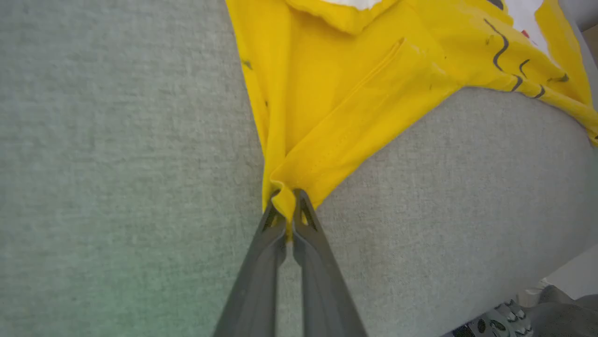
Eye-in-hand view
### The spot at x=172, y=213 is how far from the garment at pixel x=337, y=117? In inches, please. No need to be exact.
3 in.

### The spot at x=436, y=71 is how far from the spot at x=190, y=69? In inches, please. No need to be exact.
5 in.

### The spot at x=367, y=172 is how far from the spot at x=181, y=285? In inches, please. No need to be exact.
4 in.

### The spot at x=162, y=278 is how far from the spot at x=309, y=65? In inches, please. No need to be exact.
4 in.

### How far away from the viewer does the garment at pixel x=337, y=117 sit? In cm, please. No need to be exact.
10 cm.

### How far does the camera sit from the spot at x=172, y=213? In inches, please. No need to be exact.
3 in.

